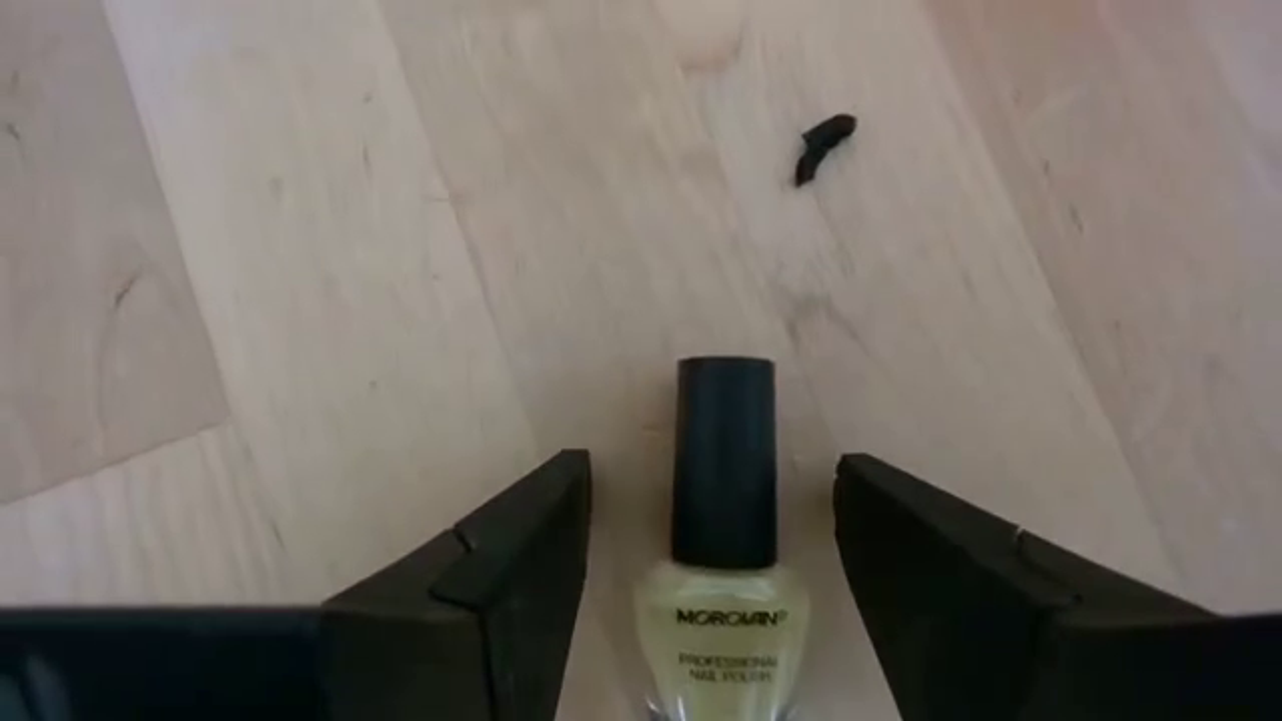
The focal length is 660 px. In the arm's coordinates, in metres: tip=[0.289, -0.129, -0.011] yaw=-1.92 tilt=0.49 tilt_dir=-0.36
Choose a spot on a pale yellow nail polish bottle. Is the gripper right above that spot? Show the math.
Pale yellow nail polish bottle: pixel (706, 567)
Where the gripper would land: (704, 474)
Offset right in the picture ≈ -0.001 m
Offset up in the picture ≈ -0.011 m
Picture right, in the arm's axes = (cos(yaw), sin(yaw)) = (cos(-1.92), sin(-1.92)) = (-0.342, -0.940)
Picture up, in the arm's axes = (-sin(yaw), cos(yaw)) = (0.940, -0.342)
Move = offset right × picture right + offset up × picture up = -0.001 × (-0.342, -0.940) + (-0.011) × (0.940, -0.342) = (-0.010, 0.005) m
New position = tip + move = (0.289, -0.129) + (-0.010, 0.005) = (0.279, -0.124) m
Length of the move = √((-0.010)² + 0.005²) = 0.011 m
Lined up (within 0.02 m)? 0.011 < 0.02, so yes
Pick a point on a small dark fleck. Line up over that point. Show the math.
Small dark fleck: pixel (822, 147)
Where the gripper would land: (704, 474)
Offset right in the picture ≈ 0.018 m
Offset up in the picture ≈ 0.051 m
Picture right, in the arm's axes = (cos(yaw), sin(yaw)) = (cos(-1.92), sin(-1.92)) = (-0.342, -0.940)
Picture up, in the arm's axes = (-sin(yaw), cos(yaw)) = (0.940, -0.342)
Move = offset right × picture right + offset up × picture up = 0.018 × (-0.342, -0.940) + 0.051 × (0.940, -0.342) = (0.042, -0.034) m
New position = tip + move = (0.289, -0.129) + (0.042, -0.034) = (0.331, -0.163) m
Length of the move = √(0.042² + (-0.034)²) = 0.054 m
Lined up already (within 0.02 m)? 0.054 ≥ 0.02, so no
